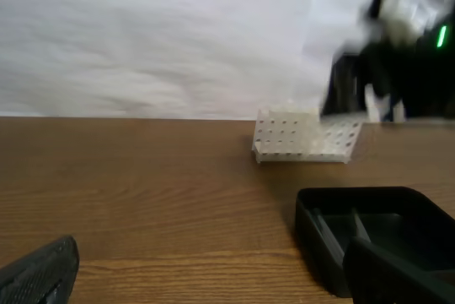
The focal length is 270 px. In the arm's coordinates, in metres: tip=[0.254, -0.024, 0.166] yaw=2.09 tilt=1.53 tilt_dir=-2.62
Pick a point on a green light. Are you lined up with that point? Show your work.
Green light: pixel (444, 28)
Where the gripper would land if lowered straight down: below the image
Gap right in the image ≈ 0.176 m
Gap up in the image ≈ 0.173 m
Image right, in the arm's axes = (cos(yaw), sin(yaw)) = (cos(2.09), sin(2.09)) = (-0.496, 0.868)
Image up, in the arm's axes = (-sin(yaw), cos(yaw)) = (-0.868, -0.496)
Move = gap right × image right + gap up × image up = 0.176 × (-0.496, 0.868) + 0.173 × (-0.868, -0.496) = (-0.237, 0.067) m
Goal = tip + move = (0.254, -0.024) + (-0.237, 0.067) = (0.017, 0.043) m
Length of the move = √((-0.237)² + 0.067²) = 0.246 m
Lined up (within 0.02 m)? 0.246 ≥ 0.02, so no
